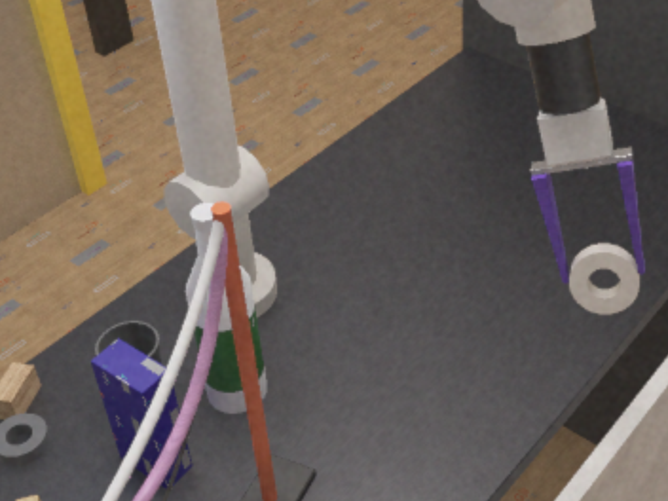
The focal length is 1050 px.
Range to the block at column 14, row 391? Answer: The block at column 14, row 391 sits about 1.35 m away.
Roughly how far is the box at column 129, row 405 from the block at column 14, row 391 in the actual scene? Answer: Estimated: 0.23 m.
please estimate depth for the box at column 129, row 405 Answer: It's roughly 1.20 m from the lens.
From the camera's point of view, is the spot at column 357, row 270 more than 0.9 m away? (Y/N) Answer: Y
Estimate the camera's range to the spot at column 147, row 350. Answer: Maybe 1.35 m.
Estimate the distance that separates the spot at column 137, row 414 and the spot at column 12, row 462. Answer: About 0.21 m, straight-line.
